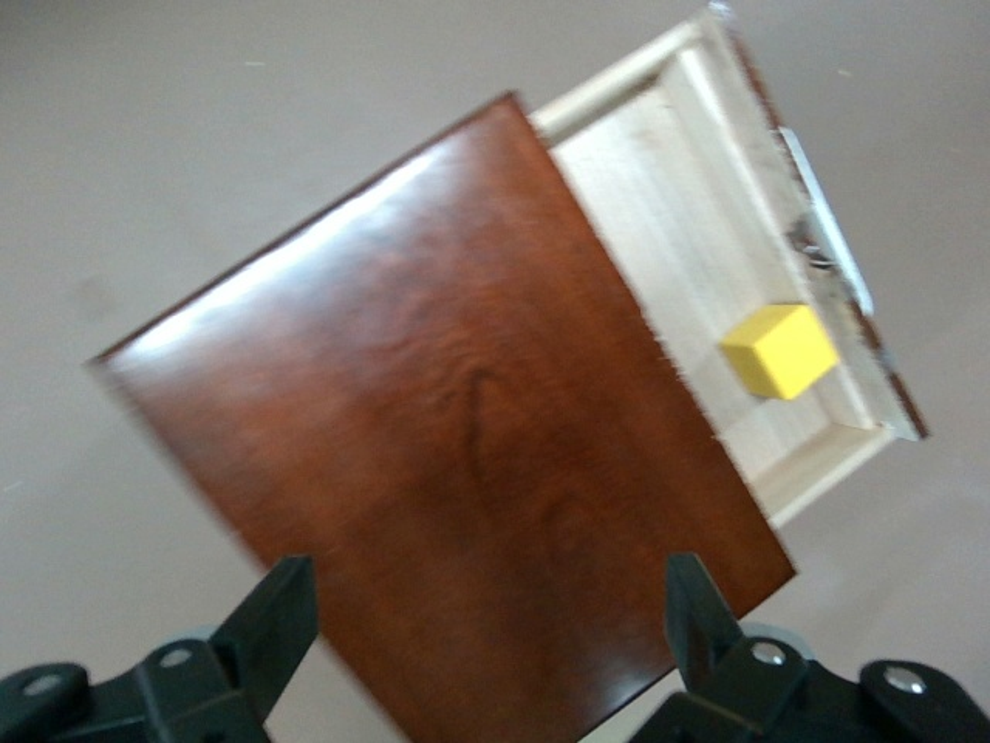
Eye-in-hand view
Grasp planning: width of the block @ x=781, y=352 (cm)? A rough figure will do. Probably around 6 cm.
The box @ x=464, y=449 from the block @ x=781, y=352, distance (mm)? approx 234 mm
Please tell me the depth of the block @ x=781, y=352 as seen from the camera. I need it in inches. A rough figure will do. 16 in from the camera.
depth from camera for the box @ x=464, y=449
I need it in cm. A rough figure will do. Looks like 33 cm.
